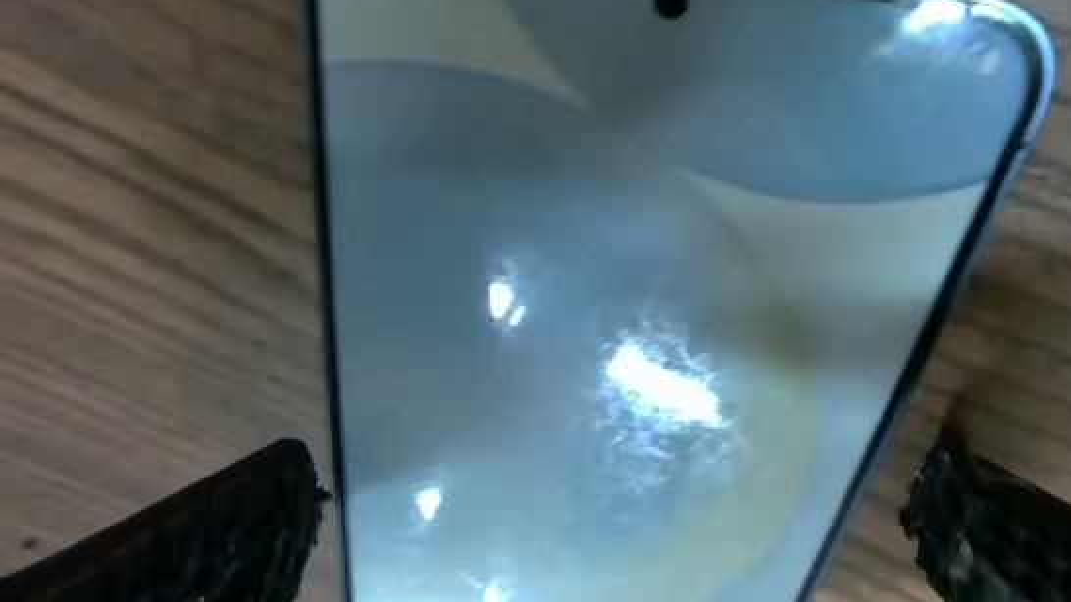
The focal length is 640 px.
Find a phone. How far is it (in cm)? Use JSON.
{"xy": [669, 140], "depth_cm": 7.4}
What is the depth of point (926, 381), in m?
0.09
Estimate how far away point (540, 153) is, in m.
0.08
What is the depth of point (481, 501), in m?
0.10
